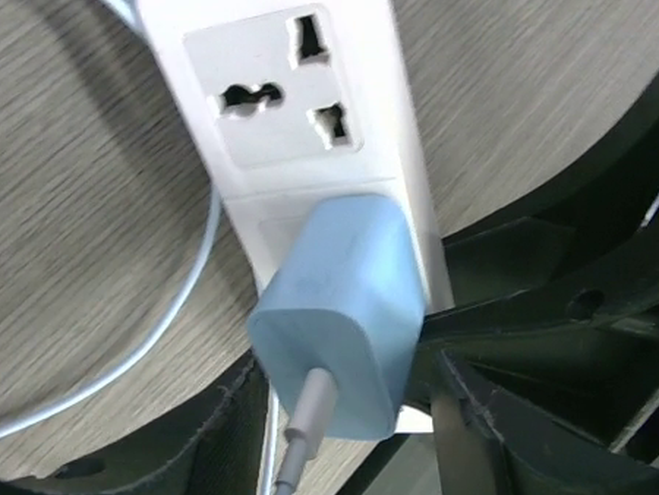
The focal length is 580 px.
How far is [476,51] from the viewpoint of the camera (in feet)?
0.81

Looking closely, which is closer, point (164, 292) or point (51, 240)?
point (51, 240)

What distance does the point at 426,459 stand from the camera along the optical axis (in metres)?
0.32

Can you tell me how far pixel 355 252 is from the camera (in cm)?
12.4

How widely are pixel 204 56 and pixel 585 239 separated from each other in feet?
0.40

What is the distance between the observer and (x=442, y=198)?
263 millimetres

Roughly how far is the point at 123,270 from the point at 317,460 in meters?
0.14

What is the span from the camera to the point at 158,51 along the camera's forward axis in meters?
0.13

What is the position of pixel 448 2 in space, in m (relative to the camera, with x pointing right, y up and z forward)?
(0.047, 0.096, 0.227)

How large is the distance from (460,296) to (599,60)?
19.5cm

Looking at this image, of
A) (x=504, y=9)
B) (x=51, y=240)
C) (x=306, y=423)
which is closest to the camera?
(x=306, y=423)

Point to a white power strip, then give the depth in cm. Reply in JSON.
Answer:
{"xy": [293, 90], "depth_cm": 12.7}

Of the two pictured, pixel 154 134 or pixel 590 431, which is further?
pixel 154 134

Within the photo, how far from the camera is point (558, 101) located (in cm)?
29.8

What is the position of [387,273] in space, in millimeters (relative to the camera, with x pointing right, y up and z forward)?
(13, -6, 127)

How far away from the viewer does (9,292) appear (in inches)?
6.21

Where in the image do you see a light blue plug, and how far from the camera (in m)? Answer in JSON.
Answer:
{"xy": [343, 314], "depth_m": 0.111}

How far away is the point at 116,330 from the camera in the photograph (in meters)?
0.18
